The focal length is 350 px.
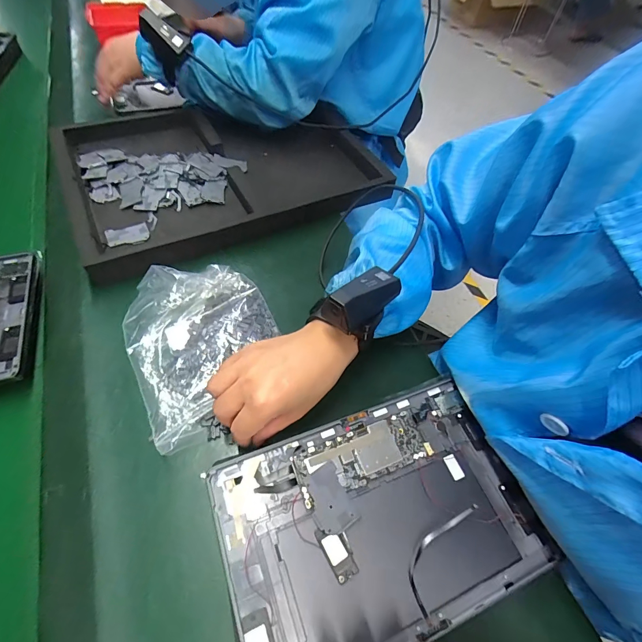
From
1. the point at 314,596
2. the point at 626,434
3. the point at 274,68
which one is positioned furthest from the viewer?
the point at 274,68

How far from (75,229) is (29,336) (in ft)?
0.458

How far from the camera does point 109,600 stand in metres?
0.255

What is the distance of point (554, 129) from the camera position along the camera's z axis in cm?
24.3

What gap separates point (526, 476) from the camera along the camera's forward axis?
10.43 inches

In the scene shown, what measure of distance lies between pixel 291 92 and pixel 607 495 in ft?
1.887

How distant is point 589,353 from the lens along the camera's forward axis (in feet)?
0.734

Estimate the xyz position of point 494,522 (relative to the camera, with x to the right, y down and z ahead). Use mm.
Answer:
(146, 169, 292)

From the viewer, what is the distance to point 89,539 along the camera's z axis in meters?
0.275

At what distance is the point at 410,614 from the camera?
255 mm

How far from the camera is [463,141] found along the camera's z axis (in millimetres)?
340

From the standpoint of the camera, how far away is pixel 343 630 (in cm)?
24.7

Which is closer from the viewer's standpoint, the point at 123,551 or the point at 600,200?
the point at 600,200

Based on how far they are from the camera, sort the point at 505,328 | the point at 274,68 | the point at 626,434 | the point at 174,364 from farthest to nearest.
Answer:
the point at 274,68, the point at 174,364, the point at 505,328, the point at 626,434

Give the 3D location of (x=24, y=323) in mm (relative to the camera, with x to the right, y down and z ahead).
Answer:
(-311, 2, 364)

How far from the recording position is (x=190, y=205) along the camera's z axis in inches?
19.14

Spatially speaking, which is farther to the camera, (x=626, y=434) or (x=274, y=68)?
(x=274, y=68)

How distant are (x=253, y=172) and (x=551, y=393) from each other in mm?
484

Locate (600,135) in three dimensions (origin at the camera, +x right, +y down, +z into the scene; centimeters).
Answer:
(16.7, -11.1, 20.7)

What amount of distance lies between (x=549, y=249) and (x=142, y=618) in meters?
0.401

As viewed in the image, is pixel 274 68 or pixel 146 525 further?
pixel 274 68

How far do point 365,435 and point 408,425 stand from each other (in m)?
0.044

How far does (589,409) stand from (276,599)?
25.2 centimetres
